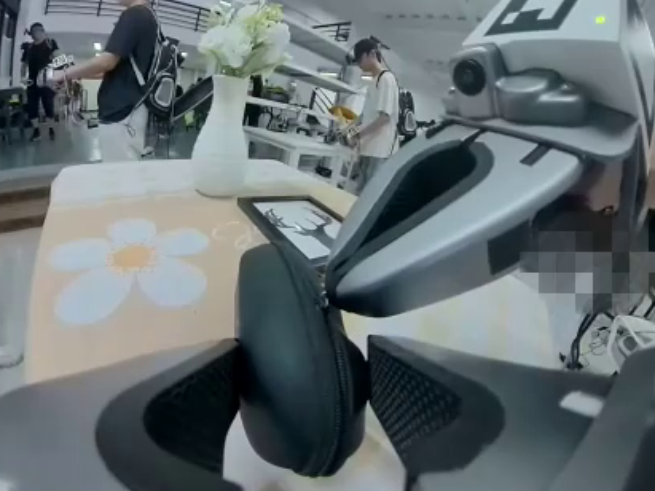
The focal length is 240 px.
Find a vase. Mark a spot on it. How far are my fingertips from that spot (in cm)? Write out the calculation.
Where the fingertips would meet: pixel (319, 333), depth: about 11.0 cm
Vase: pixel (219, 147), depth: about 37.1 cm
Ahead = object depth - fingertip depth = 37.1 - 11.0 = 26.1 cm
Right of the fingertips: about -14.5 cm
Down from the fingertips: about -17.8 cm
Total distance = sqrt(ahead^2 + right^2 + down^2) = sqrt(26.1^2 + (-14.5)^2 + (-17.8)^2) = 34.8 cm
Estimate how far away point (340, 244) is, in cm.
10.4
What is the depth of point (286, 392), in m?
0.085
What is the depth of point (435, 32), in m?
2.748
